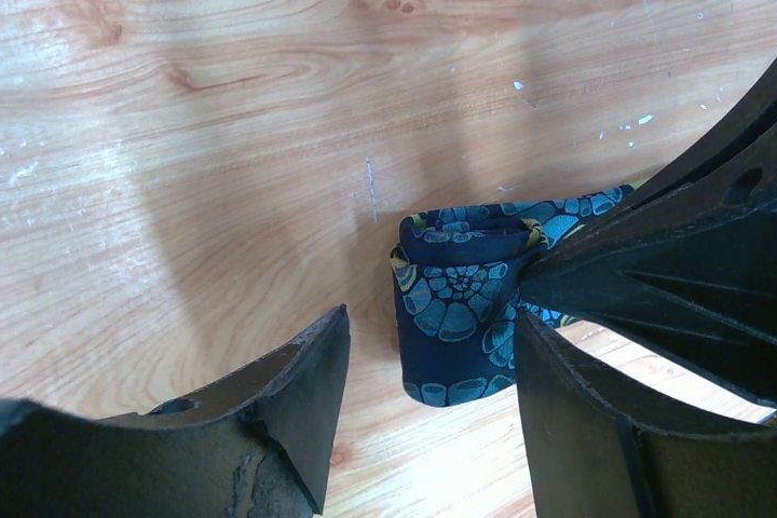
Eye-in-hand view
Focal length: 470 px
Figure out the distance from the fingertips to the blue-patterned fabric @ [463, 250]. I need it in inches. Close to 0.9 inches.
